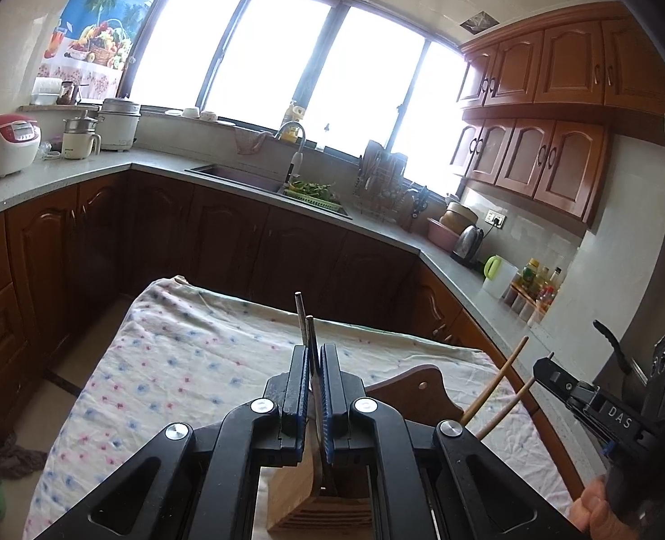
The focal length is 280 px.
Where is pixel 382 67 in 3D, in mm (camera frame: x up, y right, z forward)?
(1399, 377, 1538)

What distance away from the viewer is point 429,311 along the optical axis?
3.484 ft

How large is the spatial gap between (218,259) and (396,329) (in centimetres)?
88.4

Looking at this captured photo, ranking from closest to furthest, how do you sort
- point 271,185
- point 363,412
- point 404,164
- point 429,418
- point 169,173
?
1. point 363,412
2. point 429,418
3. point 169,173
4. point 271,185
5. point 404,164

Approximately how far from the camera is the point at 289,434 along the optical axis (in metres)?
0.07

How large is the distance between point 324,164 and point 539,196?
46.04 inches

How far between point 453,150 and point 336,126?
0.79 metres

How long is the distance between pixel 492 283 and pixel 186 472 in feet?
4.08

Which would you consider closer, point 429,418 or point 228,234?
point 429,418

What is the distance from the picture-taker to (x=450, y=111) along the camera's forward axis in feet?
5.45

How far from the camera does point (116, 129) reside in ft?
3.31

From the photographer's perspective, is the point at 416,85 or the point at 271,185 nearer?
the point at 271,185

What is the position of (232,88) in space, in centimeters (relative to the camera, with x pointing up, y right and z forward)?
(123.5, -64.5, 149.9)

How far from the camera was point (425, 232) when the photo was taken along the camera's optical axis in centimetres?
168.9

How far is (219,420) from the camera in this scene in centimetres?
25.4

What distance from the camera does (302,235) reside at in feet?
3.91

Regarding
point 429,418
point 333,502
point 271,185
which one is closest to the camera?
point 333,502

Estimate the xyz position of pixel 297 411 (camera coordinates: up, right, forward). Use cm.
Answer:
(-4.1, -1.0, 7.3)

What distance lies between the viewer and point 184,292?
418 mm

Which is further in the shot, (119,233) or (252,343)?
(119,233)

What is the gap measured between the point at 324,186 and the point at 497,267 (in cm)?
89.0

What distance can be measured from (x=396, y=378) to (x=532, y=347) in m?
0.82

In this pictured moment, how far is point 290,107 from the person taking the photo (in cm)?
144.5
